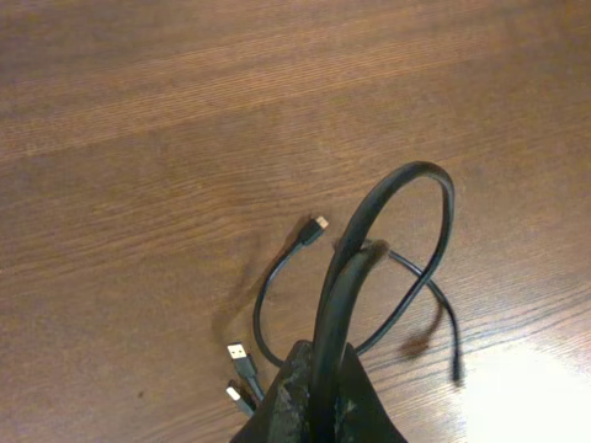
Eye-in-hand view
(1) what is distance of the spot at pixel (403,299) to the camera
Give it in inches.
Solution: Maybe 13.8 in.
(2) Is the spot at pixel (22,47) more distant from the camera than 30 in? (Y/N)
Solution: N.
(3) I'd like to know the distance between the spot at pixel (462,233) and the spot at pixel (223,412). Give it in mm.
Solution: Approximately 262 mm.
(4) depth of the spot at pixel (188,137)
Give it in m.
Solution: Looks like 0.354 m.
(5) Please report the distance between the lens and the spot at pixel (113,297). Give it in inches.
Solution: 13.2 in from the camera.
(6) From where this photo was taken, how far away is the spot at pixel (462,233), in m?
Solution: Somewhere near 0.363 m.
